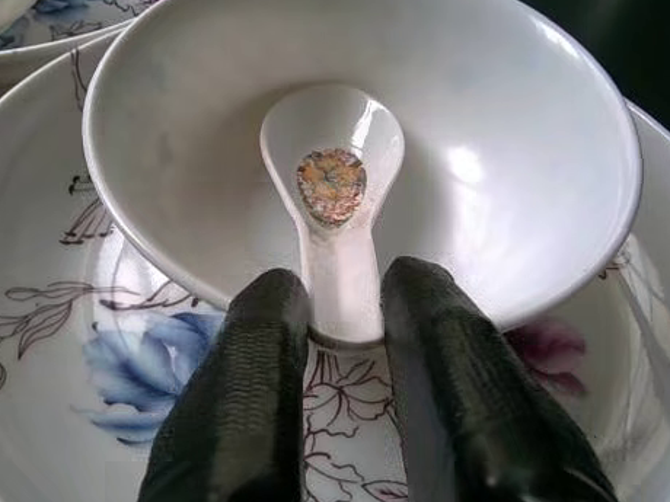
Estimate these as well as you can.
Please determine whether the surface at <274, 6> is closer to the camera than the surface at <606, 186>. Answer yes or no.
no
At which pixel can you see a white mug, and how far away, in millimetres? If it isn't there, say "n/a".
n/a
Point to a bowl. If it isn't there, say "n/a".
<482, 121>
